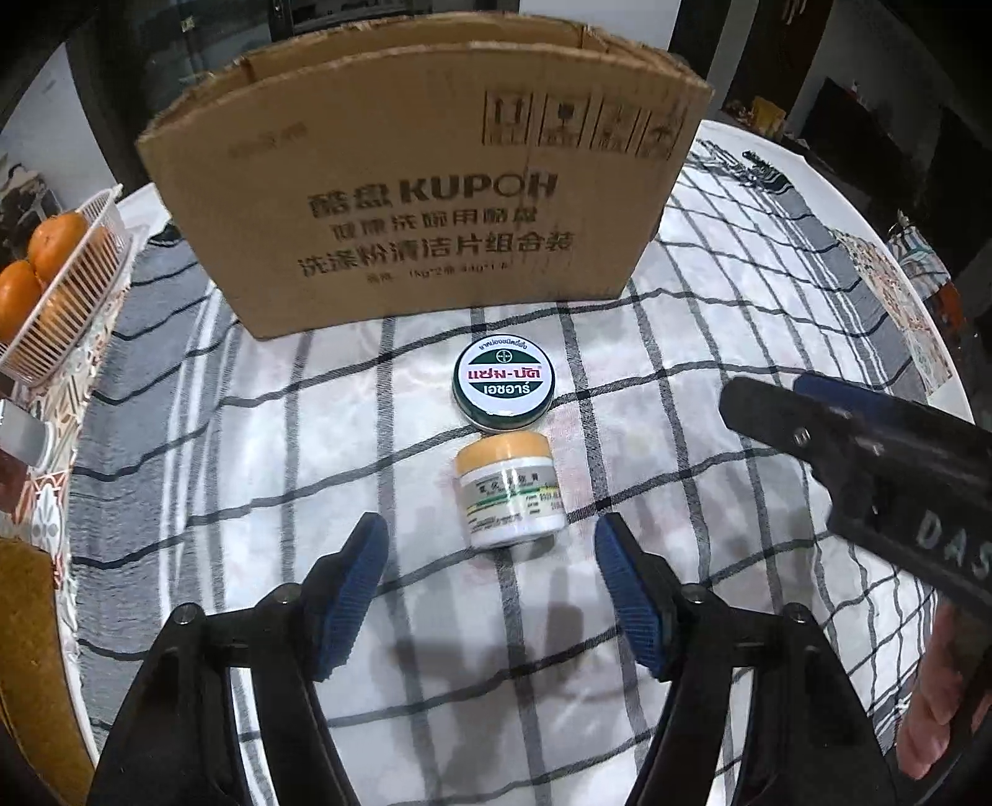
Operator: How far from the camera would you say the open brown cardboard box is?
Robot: Approx. 12.8 cm.
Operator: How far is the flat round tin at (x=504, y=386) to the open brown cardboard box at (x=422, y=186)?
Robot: Approx. 9.5 cm.
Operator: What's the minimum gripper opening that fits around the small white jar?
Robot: Approx. 4.1 cm.
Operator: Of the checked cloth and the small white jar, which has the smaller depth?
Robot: The small white jar.
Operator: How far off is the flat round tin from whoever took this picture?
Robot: Approx. 17.4 cm.
